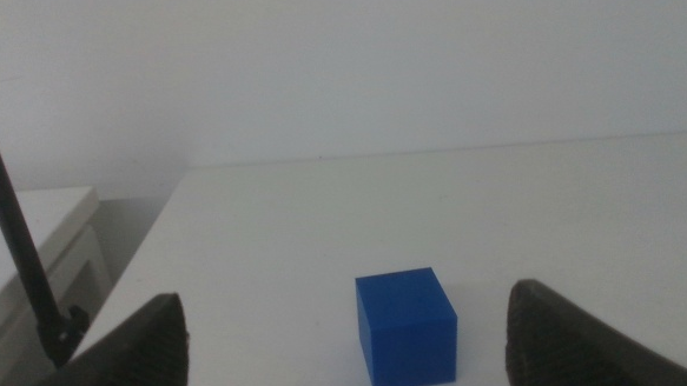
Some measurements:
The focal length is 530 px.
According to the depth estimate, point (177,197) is 59.8 centimetres from the camera.
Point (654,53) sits 58.9 centimetres from the camera.
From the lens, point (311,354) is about 35.5 centimetres away.
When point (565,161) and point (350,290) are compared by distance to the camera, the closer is point (350,290).
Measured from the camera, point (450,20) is 57.7 centimetres away.
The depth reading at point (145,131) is 64.3 centimetres.
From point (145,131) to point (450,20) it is 37.7 centimetres.
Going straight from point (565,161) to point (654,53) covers 15.4 centimetres.
